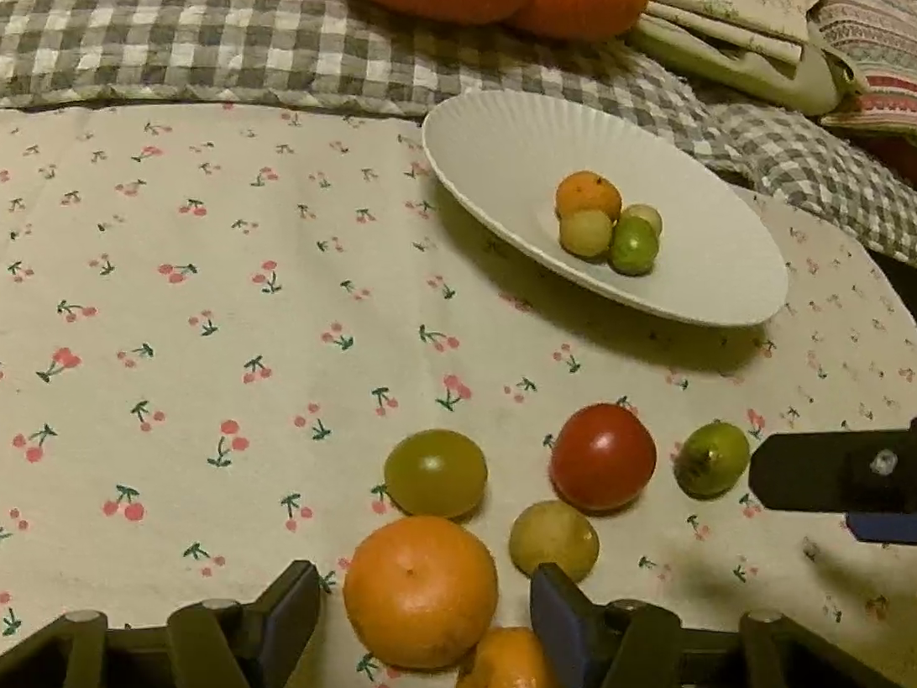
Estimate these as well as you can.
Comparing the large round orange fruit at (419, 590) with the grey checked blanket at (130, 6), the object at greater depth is the grey checked blanket.
